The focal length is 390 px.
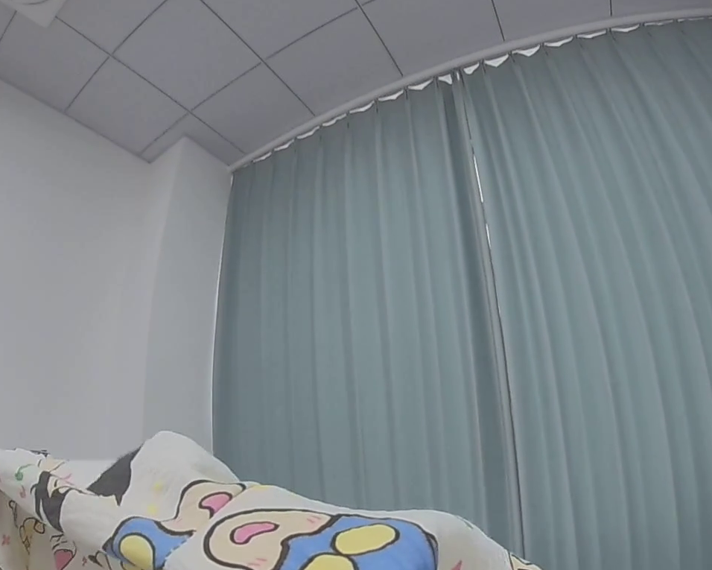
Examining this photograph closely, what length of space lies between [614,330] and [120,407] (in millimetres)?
2401

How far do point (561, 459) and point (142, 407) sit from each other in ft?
6.382

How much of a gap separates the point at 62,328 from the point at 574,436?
2.547 metres

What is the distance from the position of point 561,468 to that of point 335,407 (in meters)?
1.033

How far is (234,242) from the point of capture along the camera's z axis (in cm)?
255.4

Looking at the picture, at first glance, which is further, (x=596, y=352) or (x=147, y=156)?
(x=147, y=156)

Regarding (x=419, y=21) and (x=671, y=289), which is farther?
(x=419, y=21)

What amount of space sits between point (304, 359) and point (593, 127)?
1.783 metres

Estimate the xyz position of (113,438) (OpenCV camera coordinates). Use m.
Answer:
(-1.355, 0.759, 1.840)

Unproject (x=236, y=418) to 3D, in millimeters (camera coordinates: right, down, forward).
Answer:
(-681, 712, 2036)

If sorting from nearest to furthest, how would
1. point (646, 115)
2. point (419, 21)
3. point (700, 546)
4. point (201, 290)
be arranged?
point (700, 546) → point (646, 115) → point (419, 21) → point (201, 290)

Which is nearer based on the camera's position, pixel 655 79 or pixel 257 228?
pixel 655 79

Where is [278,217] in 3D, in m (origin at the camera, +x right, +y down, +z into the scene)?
(-0.475, -0.415, 2.414)

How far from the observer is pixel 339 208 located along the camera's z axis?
216.9 cm

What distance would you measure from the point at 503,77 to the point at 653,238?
3.906 ft

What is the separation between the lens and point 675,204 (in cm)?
127.8

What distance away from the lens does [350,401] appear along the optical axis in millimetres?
1720

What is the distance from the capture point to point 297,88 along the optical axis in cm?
230.1

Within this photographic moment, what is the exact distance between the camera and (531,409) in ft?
4.255

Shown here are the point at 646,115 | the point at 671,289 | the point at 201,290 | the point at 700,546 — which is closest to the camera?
the point at 700,546

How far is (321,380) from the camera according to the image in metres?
1.841

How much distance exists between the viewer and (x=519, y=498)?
117.7 cm

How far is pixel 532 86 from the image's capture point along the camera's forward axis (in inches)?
72.24
